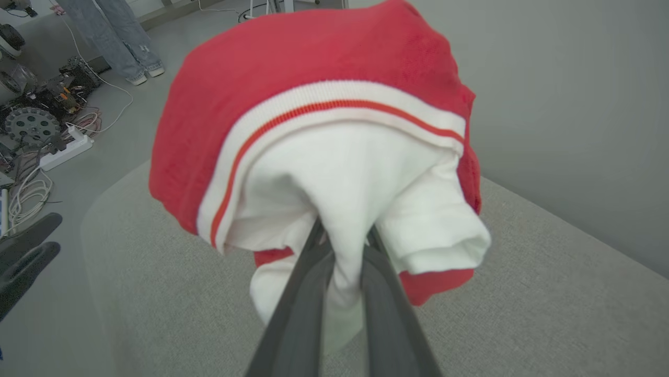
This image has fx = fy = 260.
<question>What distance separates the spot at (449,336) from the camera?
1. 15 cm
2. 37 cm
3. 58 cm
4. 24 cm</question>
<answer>4. 24 cm</answer>
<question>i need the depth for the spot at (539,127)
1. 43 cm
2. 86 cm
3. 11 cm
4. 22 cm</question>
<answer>1. 43 cm</answer>
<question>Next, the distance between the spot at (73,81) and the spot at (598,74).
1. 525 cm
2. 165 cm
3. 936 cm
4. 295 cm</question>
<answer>4. 295 cm</answer>
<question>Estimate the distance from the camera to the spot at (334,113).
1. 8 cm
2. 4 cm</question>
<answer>1. 8 cm</answer>
